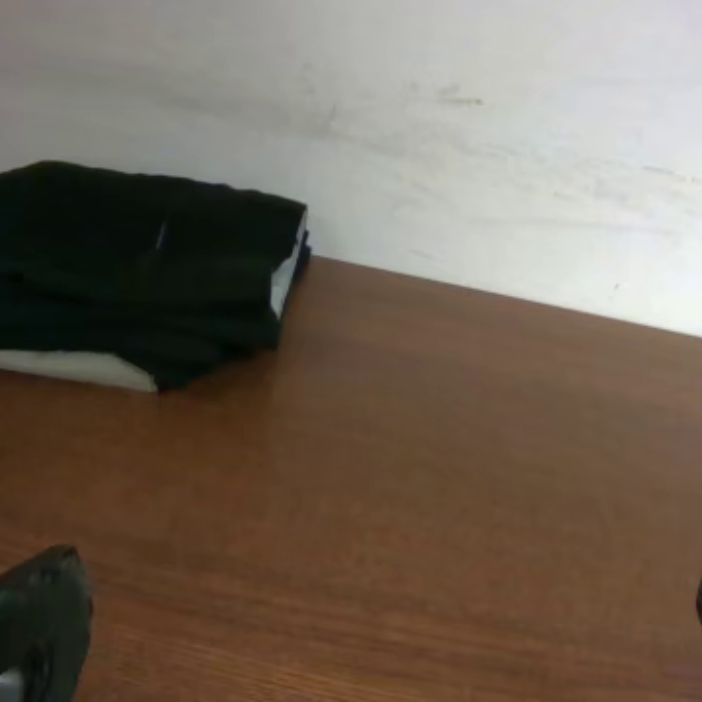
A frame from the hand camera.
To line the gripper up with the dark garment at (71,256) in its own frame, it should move 22.0 centimeters left and 5.6 centimeters down.
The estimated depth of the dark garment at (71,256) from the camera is 42.2 centimeters.
